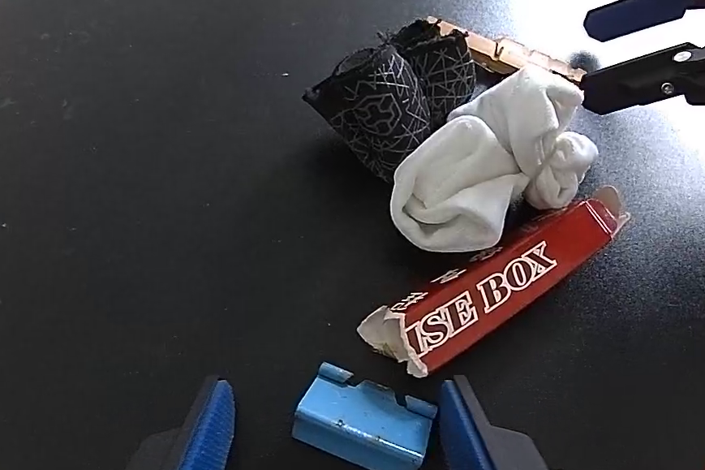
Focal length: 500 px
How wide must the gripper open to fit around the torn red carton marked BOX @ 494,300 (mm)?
18
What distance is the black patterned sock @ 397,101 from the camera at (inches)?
5.5
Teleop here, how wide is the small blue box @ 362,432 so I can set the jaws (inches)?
0.8
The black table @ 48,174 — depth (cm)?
16.0
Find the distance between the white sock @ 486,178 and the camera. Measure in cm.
13.1
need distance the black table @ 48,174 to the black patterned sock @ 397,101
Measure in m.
0.127
